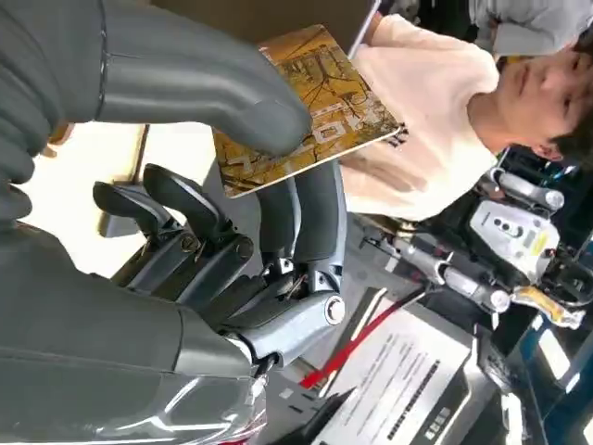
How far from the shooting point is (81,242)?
1.560 feet

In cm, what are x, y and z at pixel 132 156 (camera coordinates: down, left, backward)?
(-7.7, 18.9, -46.7)

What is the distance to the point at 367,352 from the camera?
6.50m

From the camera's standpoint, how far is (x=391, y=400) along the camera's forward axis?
6.29 meters

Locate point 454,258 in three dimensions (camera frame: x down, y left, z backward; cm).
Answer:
(16.6, -73.6, -184.3)

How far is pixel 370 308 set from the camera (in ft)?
21.10

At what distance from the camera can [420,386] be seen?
6197mm

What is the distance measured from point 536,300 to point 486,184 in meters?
0.59

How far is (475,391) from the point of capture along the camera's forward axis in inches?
233.18

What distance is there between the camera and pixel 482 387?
5900 mm

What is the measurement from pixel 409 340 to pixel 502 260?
507.5cm

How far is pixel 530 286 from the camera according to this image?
1713 millimetres

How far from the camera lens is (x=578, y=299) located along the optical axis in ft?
5.58

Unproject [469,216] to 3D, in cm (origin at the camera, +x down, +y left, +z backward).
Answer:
(-2.7, -78.4, -179.3)
